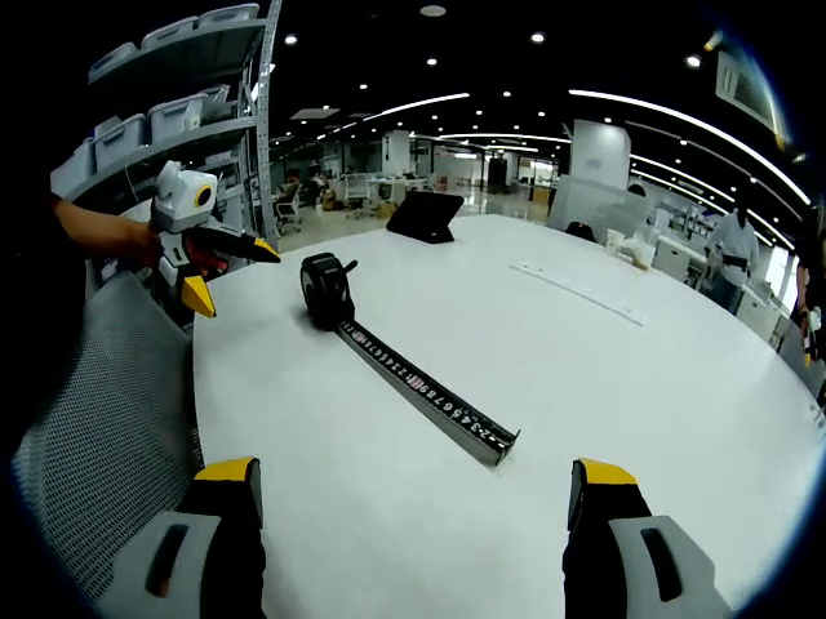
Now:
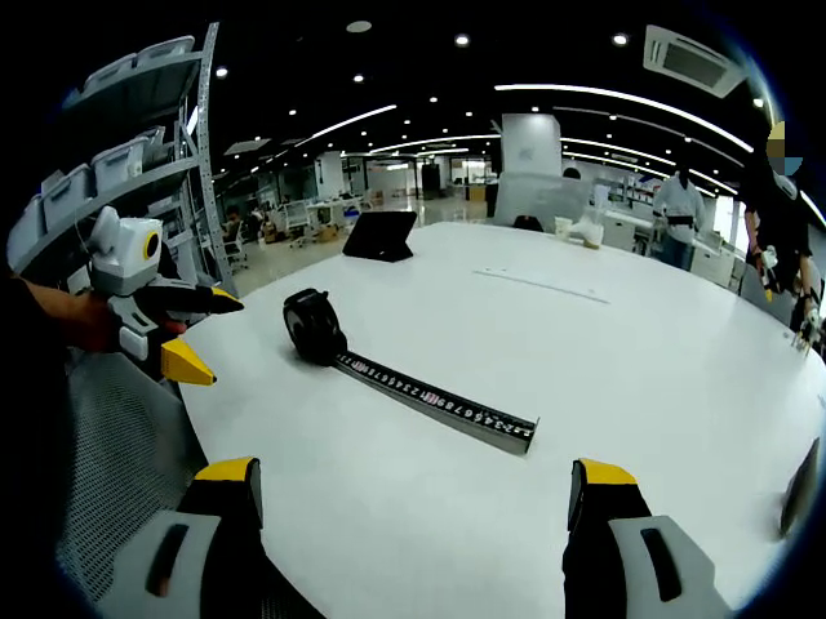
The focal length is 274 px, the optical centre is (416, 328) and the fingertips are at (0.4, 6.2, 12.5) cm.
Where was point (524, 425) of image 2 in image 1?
[502, 435]
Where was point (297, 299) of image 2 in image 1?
[312, 261]
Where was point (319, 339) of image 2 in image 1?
[327, 303]
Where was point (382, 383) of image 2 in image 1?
[374, 357]
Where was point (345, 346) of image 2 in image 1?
[352, 314]
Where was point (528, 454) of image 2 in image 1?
[499, 467]
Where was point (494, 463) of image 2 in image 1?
[459, 467]
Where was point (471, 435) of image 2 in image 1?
[445, 431]
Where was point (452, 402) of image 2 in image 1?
[435, 391]
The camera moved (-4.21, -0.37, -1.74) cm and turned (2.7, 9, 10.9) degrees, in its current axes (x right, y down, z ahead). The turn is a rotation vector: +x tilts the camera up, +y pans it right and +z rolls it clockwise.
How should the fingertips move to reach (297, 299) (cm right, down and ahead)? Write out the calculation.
Same point in image 1: (312, 261)
Lens distortion: small
With the camera's turn undone = (312, 261) rotated by (-2.7, -9, -10.9) degrees = (250, 296)
Parallax in x = 250 − 297 = -47 px
Pixels from centre = 250 − 416 = -166 px
Depth = (focal length × move right − pixels from centre × move ahead) / parallax = (274 × (-4.21) − (-166) × (-1.74)) / (-47) = (-1153.54 − 288.84) / (-47) = -1442.38 / (-47) = 30.7 cm
Right of the camera ≈ -14.4 cm
Down from the camera ≈ -3.4 cm
From the fingertips = (right, down, depth) − fingertips = (-14.4, -3.4, 30.7) − (0.4, 6.2, 12.5) = (-14.8, -9.6, 18.2) cm
Would closing now pinch that exact spot? no
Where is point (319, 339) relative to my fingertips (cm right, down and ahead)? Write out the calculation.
Same point in image 1: (327, 303)
Lens distortion: small
With the camera's turn undone = (327, 303) rotated by (-2.7, -9, -10.9) degrees = (275, 337)
Parallax in x = 275 − 319 = -44 px
Pixels from centre = 275 − 416 = -141 px
Depth = (focal length × move right − pixels from centre × move ahead) / parallax = (274 × (-4.21) − (-141) × (-1.74)) / (-44) = (-1153.54 − 245.34) / (-44) = -1398.88 / (-44) = 31.8 cm
Right of the camera ≈ -11.9 cm
Down from the camera ≈ 1.4 cm
From the fingertips = (right, down, depth) − fingertips = (-11.9, 1.4, 31.8) − (0.4, 6.2, 12.5) = (-12.3, -4.8, 19.3) cm
Would closing now pinch that exact spot? no
